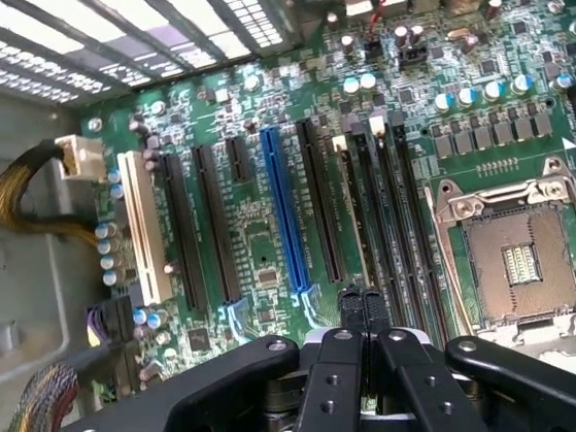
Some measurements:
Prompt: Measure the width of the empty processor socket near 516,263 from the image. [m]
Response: My estimate is 0.048m.

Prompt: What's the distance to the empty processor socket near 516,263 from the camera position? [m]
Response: Looks like 0.212m.

